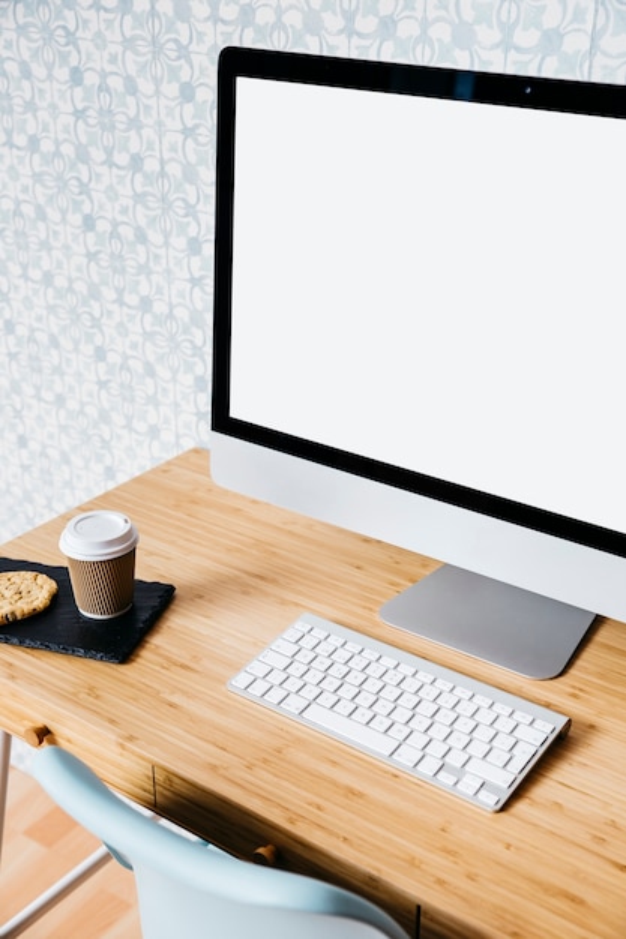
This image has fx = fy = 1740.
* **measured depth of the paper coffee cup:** 1.59 m
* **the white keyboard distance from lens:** 1.50 m
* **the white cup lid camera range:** 1.61 m
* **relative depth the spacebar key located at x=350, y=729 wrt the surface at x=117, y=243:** -0.57 m
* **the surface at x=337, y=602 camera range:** 1.68 m
